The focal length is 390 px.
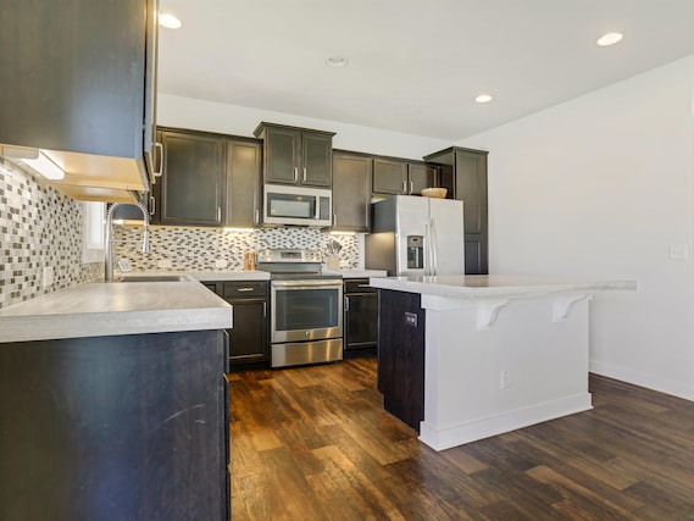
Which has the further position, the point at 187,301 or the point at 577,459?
the point at 577,459

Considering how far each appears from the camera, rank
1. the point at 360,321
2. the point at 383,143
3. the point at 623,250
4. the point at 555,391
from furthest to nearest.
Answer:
1. the point at 383,143
2. the point at 360,321
3. the point at 623,250
4. the point at 555,391

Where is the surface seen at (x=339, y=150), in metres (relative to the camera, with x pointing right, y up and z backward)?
(-0.09, 1.27, -4.46)

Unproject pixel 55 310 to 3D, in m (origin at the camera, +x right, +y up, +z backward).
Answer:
(-0.81, -0.14, -1.07)

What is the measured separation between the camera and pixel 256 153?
4033 millimetres

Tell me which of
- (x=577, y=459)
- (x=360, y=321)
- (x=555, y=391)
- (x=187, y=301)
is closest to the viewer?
(x=187, y=301)

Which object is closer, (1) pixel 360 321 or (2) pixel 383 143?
(1) pixel 360 321

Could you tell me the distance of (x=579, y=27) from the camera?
272 centimetres

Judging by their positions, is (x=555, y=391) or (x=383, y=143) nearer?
(x=555, y=391)

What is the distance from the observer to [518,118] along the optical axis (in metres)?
4.54

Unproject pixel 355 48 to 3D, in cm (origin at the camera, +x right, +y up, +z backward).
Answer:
(7, 166, -301)

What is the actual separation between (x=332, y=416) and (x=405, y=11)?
9.07 feet

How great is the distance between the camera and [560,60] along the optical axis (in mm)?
3175

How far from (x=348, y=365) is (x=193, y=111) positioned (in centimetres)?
310

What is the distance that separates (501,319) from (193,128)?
3.45 metres

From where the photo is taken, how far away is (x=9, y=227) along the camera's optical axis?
1153 mm

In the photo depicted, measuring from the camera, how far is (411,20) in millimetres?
2646

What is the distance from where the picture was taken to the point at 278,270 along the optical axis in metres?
4.21

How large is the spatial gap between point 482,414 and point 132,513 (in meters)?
1.96

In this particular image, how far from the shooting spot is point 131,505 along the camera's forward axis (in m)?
1.05

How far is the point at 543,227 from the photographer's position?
13.9 feet

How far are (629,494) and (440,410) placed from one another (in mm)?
905

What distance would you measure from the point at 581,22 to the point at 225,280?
3426 millimetres
